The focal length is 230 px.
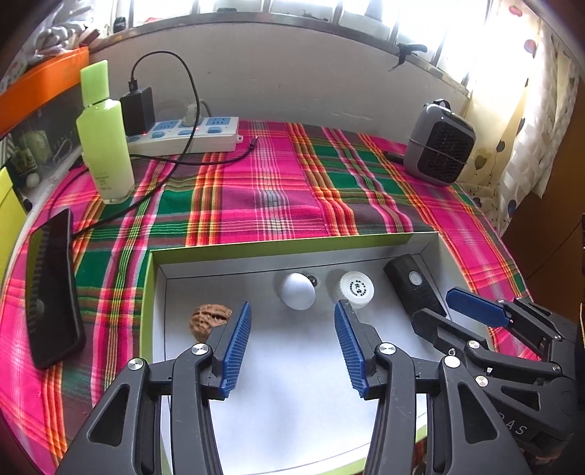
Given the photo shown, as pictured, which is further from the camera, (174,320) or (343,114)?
(343,114)

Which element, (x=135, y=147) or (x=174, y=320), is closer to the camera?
(x=174, y=320)

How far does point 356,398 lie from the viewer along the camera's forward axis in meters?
0.121

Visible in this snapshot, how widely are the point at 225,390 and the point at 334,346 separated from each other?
0.312 ft

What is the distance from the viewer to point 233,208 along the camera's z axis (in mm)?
205

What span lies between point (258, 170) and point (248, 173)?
0.060 ft

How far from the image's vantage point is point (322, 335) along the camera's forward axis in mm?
145

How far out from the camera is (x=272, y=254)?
0.499 ft

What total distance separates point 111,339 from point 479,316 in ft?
0.883

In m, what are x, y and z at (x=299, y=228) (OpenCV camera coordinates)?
(0.006, -0.018, 0.205)

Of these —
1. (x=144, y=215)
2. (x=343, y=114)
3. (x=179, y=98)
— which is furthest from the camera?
(x=343, y=114)

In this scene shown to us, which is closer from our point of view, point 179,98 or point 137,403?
point 137,403

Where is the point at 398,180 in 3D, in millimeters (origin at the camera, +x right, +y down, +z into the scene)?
(162, -103, 305)

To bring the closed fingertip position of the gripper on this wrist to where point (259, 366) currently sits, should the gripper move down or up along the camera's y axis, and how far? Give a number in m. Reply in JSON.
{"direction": "down", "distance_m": 0.039}

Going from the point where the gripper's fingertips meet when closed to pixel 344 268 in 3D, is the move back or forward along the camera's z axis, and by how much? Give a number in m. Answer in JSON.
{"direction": "forward", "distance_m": 0.051}

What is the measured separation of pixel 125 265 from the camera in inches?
5.81

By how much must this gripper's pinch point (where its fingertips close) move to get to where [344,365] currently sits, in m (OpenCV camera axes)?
(0.036, 0.044, 0.004)

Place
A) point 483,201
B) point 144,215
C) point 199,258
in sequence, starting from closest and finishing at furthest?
point 199,258 < point 144,215 < point 483,201

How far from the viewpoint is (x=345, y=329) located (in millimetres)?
95

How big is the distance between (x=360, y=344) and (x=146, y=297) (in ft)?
0.371

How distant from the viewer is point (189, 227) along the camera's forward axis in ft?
0.600

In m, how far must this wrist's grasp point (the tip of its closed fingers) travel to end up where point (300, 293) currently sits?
0.013

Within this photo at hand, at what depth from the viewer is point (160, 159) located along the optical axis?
0.218 metres

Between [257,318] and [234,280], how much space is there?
33mm

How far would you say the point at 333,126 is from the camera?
46.1 cm

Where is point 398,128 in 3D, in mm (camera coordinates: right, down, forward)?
(275, -310, 477)

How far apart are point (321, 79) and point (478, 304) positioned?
18.55 inches
